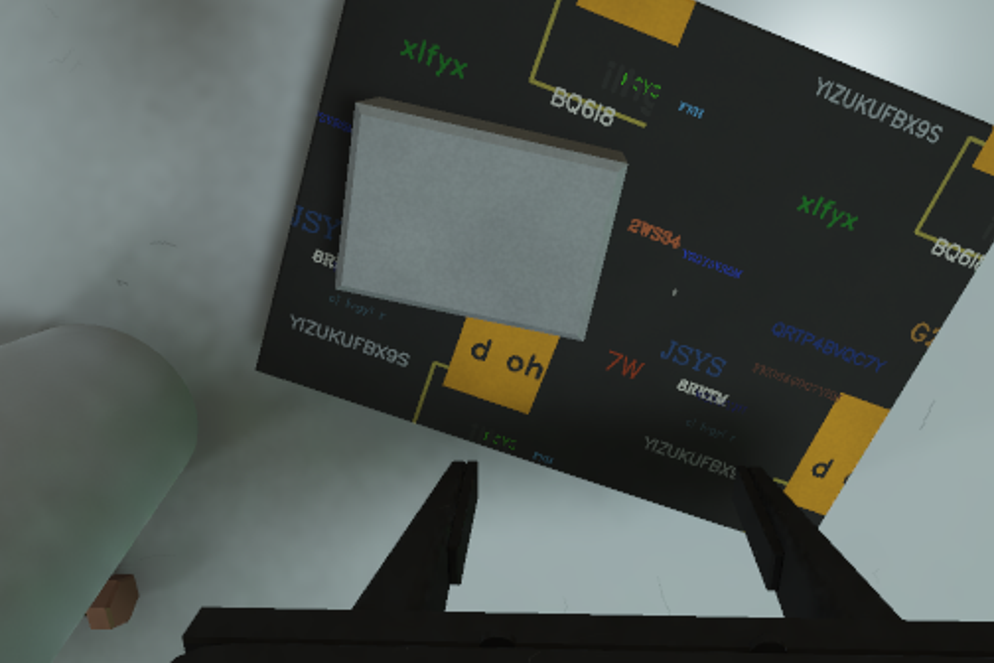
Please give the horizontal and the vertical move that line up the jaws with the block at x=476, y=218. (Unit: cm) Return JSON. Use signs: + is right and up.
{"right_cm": -2.3, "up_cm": 5.5}

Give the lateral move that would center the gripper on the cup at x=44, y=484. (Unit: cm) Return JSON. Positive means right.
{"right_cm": -10.0}

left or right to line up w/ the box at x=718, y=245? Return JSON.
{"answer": "right"}

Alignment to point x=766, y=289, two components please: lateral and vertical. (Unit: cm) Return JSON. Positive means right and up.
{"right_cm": 3.2, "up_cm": 3.6}

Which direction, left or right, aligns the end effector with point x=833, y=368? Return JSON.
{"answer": "right"}

